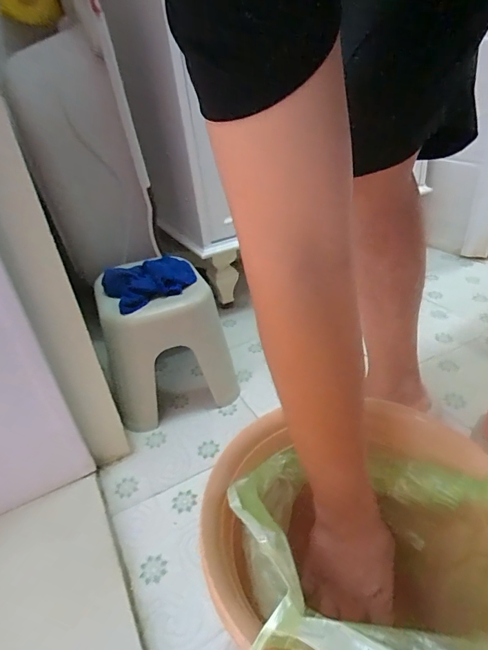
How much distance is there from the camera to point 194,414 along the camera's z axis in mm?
797

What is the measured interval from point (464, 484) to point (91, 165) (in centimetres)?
81.2

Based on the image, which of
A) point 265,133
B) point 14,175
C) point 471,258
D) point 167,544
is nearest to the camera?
point 265,133

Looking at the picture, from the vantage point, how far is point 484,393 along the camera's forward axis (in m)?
0.800

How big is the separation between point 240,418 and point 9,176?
21.58 inches

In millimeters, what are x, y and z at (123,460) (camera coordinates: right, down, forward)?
(-212, 239, 710)

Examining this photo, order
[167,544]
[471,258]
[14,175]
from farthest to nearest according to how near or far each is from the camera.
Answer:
[471,258] → [167,544] → [14,175]

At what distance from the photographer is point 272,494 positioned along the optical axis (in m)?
0.378

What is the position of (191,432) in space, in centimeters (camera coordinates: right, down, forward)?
(-9.8, 20.0, 75.0)

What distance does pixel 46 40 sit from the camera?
0.868 m

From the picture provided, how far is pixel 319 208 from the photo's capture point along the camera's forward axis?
255 millimetres

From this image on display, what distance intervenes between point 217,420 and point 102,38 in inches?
27.83

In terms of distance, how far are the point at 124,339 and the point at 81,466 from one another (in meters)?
0.286

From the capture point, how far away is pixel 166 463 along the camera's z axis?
0.698 m

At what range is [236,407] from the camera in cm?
80.4

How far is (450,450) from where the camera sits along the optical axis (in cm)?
37.1

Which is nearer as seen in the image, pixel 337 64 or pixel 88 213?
pixel 337 64

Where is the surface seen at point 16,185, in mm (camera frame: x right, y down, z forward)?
(-257, -158, 454)

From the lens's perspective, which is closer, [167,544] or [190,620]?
[190,620]

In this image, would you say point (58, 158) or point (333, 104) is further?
point (58, 158)

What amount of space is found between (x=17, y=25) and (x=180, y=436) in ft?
2.878

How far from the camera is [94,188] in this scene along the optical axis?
2.672 ft

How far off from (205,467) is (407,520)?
0.343 metres
